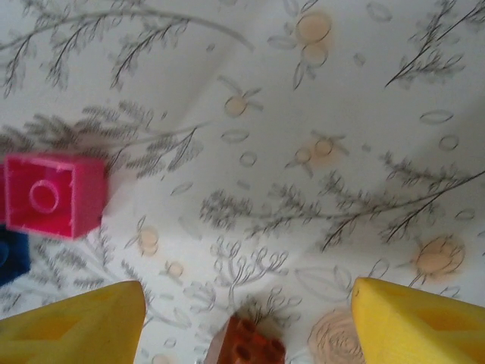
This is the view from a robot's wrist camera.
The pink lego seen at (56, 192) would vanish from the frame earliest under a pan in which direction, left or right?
right
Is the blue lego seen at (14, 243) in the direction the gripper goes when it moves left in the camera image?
yes
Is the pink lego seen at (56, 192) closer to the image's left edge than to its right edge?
yes
